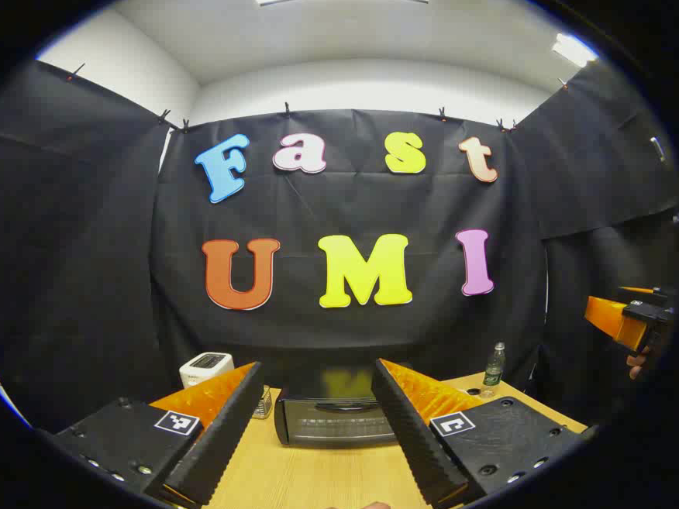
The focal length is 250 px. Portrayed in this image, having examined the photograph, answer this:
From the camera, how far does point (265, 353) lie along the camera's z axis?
767 mm

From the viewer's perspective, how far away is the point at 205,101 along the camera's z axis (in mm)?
1160

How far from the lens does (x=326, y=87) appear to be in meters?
1.165

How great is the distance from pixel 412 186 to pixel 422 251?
0.303 meters

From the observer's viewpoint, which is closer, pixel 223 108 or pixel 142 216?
pixel 142 216

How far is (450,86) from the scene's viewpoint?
1.060 meters

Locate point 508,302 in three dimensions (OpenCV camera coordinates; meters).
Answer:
(0.666, 0.209, 0.788)

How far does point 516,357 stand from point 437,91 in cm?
158.4

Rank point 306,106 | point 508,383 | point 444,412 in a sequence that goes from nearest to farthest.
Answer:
point 444,412 < point 508,383 < point 306,106

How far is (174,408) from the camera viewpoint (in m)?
0.071

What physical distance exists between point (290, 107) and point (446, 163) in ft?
2.625

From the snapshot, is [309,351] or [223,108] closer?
[309,351]

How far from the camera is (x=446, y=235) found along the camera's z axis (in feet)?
2.896

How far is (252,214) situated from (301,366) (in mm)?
651

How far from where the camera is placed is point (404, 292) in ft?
2.737

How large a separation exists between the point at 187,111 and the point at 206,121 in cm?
54.6

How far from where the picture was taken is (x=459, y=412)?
73mm

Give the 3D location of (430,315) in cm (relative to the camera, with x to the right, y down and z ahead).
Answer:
(32.4, 24.3, 81.0)

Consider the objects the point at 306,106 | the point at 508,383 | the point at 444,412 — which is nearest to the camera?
the point at 444,412

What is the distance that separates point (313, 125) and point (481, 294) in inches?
41.43

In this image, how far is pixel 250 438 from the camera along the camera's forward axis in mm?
408

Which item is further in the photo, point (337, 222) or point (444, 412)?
point (337, 222)

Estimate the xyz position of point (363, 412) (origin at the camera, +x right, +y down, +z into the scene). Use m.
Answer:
(0.049, 0.330, 0.369)
